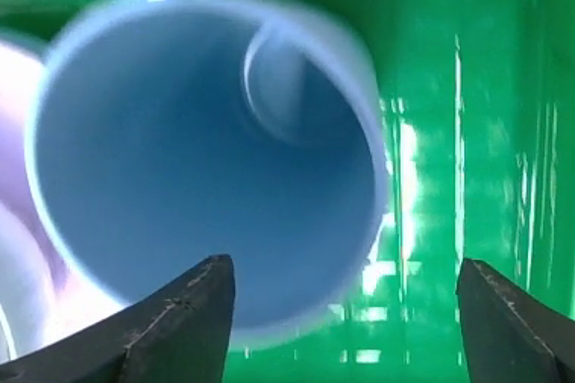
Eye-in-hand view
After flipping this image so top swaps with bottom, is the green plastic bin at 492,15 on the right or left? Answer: right
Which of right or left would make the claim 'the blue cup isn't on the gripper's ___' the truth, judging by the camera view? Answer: right
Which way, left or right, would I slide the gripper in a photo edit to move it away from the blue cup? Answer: right
